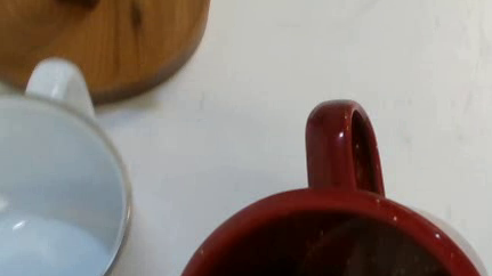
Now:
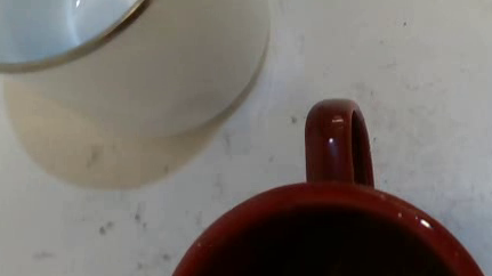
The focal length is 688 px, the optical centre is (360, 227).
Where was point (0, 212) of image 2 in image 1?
out of view
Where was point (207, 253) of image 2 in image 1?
moved
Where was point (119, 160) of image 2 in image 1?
out of view
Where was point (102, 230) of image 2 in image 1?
out of view
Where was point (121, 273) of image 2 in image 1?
out of view
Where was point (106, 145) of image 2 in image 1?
out of view
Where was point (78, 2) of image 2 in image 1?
out of view
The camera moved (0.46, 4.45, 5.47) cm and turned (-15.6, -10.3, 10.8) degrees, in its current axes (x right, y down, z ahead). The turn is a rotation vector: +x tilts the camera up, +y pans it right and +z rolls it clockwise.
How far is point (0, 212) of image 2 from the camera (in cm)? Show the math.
Same point in image 1: out of view, so can't triangulate
Depth by eye ≈ 30.6 cm
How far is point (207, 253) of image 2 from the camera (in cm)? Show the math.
Same point in image 1: it moved, so can't triangulate
Depth by eye ≈ 17.1 cm
